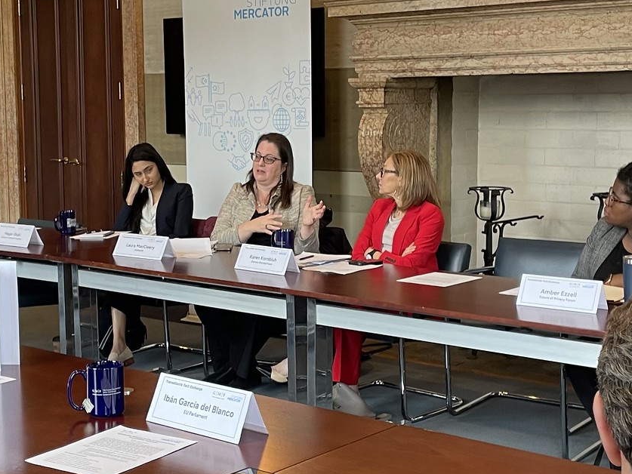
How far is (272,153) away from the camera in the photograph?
17.9ft

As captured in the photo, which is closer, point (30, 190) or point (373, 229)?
point (373, 229)

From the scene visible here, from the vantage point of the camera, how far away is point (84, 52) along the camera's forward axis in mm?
8343

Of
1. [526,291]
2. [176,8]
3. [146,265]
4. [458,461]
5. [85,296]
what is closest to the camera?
[458,461]

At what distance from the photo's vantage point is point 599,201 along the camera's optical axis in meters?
6.32

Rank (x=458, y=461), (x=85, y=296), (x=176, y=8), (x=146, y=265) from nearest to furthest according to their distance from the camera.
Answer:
(x=458, y=461)
(x=146, y=265)
(x=85, y=296)
(x=176, y=8)

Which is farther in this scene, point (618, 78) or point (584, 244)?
point (618, 78)

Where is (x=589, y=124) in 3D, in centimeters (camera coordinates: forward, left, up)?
(640, -148, 61)

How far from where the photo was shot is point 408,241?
510cm

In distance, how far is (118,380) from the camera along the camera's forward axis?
2.60 metres

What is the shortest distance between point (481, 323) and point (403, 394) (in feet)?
4.28

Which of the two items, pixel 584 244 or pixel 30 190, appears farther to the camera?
pixel 30 190

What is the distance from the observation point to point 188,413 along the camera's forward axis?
2511 millimetres

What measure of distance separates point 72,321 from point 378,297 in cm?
186

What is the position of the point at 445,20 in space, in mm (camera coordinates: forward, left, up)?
(6246, -691, 1162)

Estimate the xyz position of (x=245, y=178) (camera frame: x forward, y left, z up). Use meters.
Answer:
(7.10, 0.43, 0.36)

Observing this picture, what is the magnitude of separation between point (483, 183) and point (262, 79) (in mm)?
1448

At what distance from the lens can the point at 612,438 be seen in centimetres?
112

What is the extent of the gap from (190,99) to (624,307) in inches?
249

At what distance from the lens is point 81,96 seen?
8395mm

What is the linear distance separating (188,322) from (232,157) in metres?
1.07

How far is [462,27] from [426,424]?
230 cm

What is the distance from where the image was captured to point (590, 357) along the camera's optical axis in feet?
11.7
